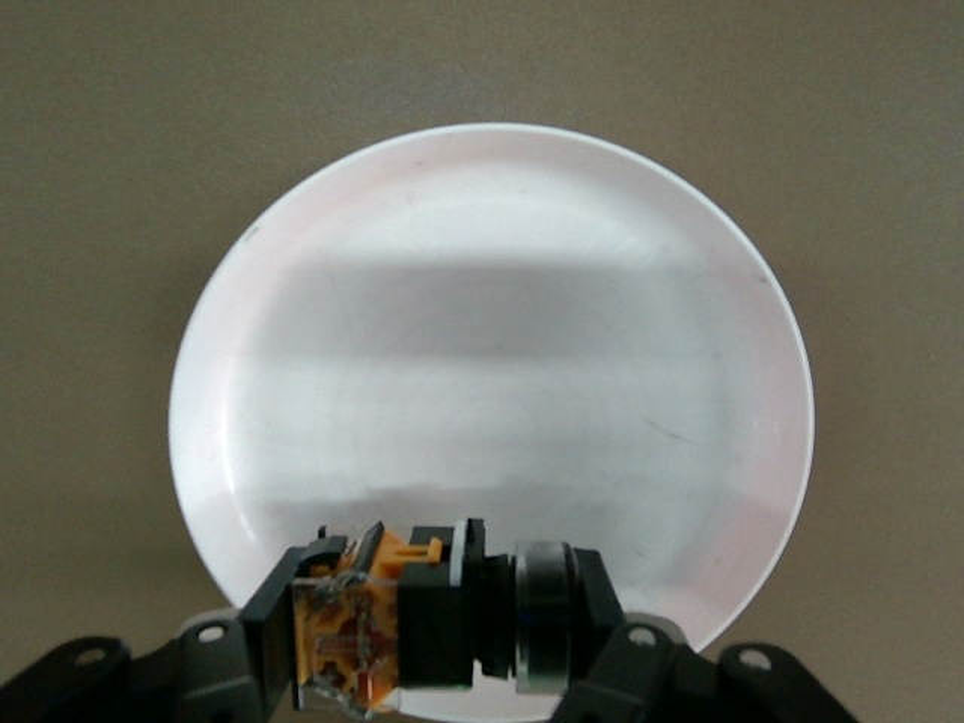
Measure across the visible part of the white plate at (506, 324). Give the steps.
Actual span: about 17.4 cm
Edges: (183, 346), (812, 406)
Apparent span = sqrt((812 - 183)^2 + (406 - 346)^2) = 632 px
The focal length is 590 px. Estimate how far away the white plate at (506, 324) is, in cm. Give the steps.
Distance from the camera = focal length * actual span / apparent span = 590 * 17.4 / 632 = 16.2 cm
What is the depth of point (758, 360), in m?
0.169
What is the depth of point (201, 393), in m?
0.165
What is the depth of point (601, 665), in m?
0.103
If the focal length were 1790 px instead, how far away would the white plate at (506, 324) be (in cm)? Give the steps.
Distance from the camera = focal length * actual span / apparent span = 1790 * 17.4 / 632 = 49.3 cm
